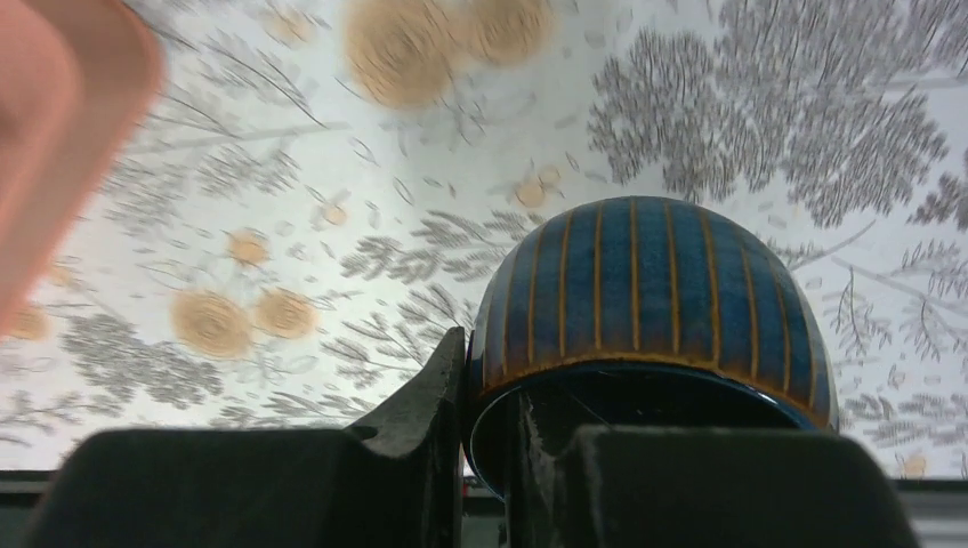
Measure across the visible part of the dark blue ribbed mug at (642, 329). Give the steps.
Real size ≈ 7.4 cm
Opposite edges: (470, 362), (805, 299)
Size in the image = √((805 - 470)² + (362 - 299)²) = 341 px
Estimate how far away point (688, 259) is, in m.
0.10
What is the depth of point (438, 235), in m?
0.23
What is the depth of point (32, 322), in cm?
26.1
